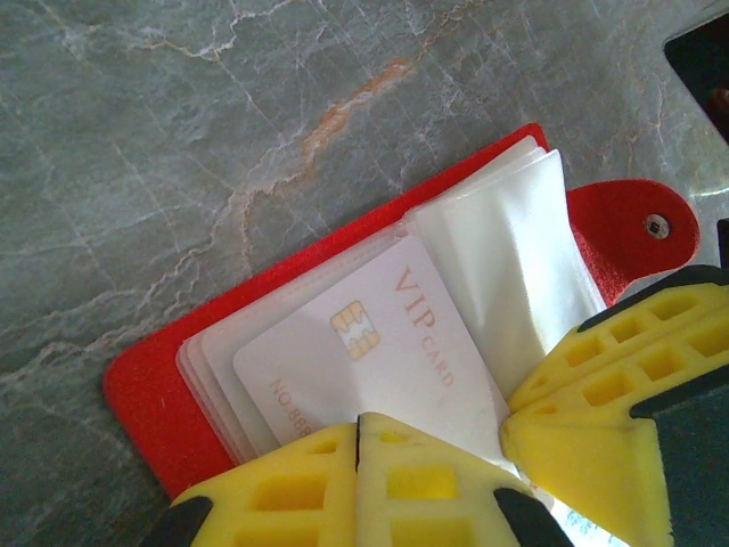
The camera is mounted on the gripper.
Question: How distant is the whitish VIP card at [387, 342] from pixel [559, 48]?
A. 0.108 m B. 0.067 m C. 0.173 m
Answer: C. 0.173 m

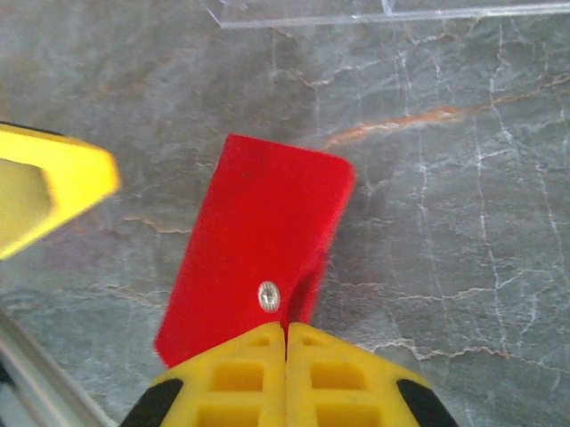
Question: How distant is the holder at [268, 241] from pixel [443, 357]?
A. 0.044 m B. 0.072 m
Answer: B. 0.072 m

